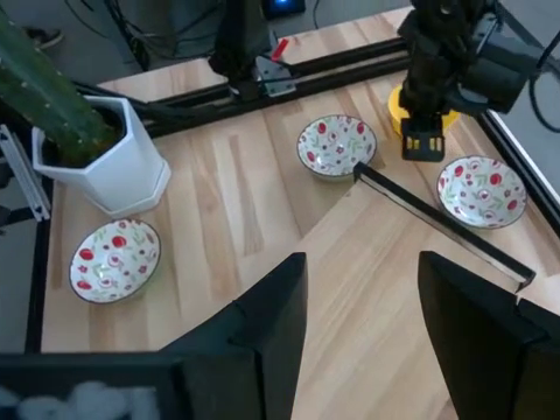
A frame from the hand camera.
How far to go forward till I'm level with the board @ (429,231), in millimeters?
268 millimeters.
need to line the fingers up with the board @ (429,231), which way, left or right?
Right.
